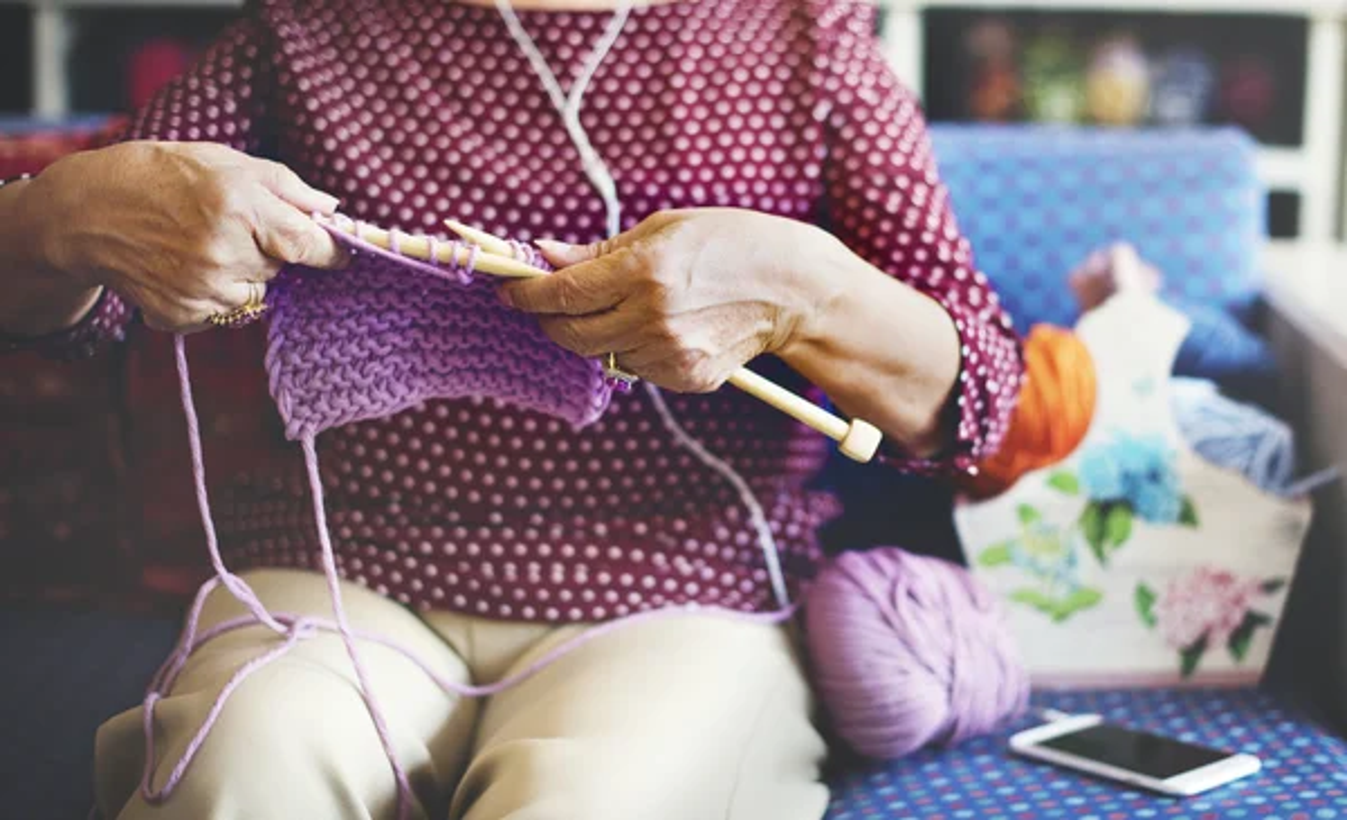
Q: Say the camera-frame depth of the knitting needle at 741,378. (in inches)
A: 40.9
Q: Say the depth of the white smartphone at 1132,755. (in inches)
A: 45.9
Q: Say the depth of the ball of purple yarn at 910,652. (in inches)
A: 45.9
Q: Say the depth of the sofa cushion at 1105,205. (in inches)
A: 57.4
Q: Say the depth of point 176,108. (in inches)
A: 43.5
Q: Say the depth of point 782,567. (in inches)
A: 46.4
